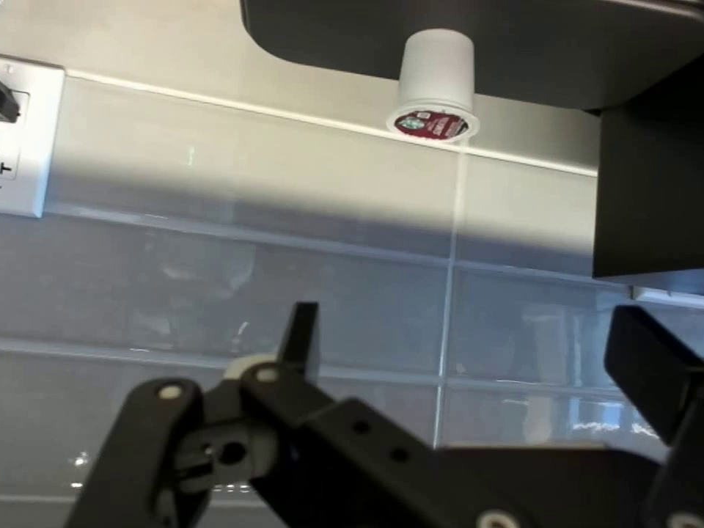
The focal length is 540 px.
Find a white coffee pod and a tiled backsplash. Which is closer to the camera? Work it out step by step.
White coffee pod: at (436, 81), depth ≈ 27.4 cm
Tiled backsplash: at (180, 293), depth ≈ 42.2 cm
Compare the depths: 27.4 < 42.2
Closer to the camera: white coffee pod
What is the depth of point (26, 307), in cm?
39.3
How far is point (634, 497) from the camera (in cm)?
8.3
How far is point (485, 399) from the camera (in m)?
0.477
